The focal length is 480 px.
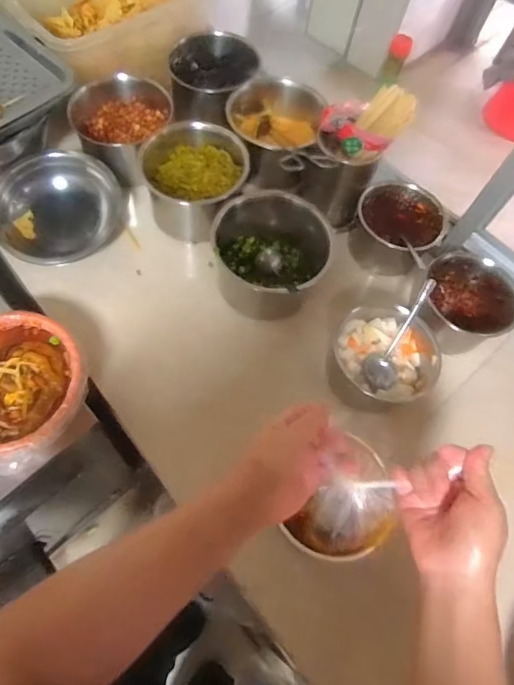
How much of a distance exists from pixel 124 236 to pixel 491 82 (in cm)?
203.5

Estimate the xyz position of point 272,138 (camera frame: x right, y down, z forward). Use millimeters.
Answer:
(27, -407, 900)

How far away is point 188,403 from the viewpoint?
750 millimetres

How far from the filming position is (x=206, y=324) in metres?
0.77

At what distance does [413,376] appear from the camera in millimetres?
693

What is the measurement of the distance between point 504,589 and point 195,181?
2.388 feet

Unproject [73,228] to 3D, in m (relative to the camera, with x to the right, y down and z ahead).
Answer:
(-0.312, -0.196, 0.762)

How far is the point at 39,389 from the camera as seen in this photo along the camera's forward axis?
612 mm

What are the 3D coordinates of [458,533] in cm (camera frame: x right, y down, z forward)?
(16.7, 15.6, 44.6)

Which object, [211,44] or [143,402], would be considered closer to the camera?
[143,402]

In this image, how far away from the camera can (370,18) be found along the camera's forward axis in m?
2.01

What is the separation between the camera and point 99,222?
766mm

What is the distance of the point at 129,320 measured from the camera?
72.5 cm

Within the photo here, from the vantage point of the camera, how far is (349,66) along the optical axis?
223.8 centimetres

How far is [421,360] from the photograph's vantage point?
70.2 centimetres

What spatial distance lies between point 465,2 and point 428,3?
0.17 metres

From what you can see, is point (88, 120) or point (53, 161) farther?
point (88, 120)

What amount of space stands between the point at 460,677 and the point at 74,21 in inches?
43.87

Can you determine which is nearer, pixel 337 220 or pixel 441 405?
pixel 441 405

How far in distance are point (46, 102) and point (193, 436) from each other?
55.4 centimetres

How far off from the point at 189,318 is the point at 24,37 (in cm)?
53.7
